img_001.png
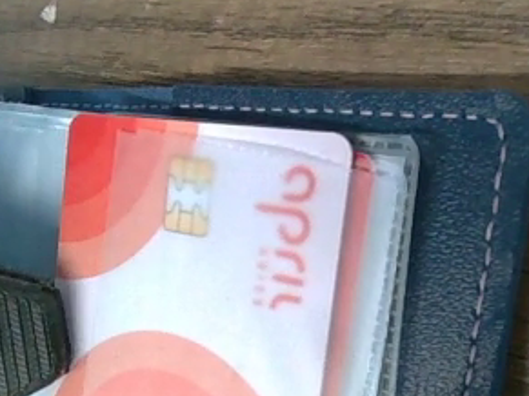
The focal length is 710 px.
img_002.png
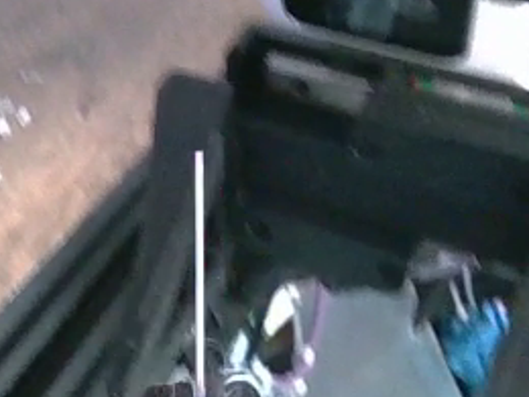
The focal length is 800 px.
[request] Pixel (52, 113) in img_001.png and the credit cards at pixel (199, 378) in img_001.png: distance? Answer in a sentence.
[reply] Taking depth into account, pixel (52, 113) in img_001.png and the credit cards at pixel (199, 378) in img_001.png are 5.5cm apart.
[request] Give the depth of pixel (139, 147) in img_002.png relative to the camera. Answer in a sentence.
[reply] The distance from the camera to pixel (139, 147) in img_002.png is 47.0cm.
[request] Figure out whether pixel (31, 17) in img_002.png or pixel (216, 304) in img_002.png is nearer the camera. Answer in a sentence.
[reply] Of pixel (216, 304) in img_002.png and pixel (31, 17) in img_002.png, the shallower in depth is pixel (31, 17) in img_002.png.
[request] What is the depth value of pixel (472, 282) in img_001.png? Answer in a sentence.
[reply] By my estimate, pixel (472, 282) in img_001.png is 8.3cm from the camera.
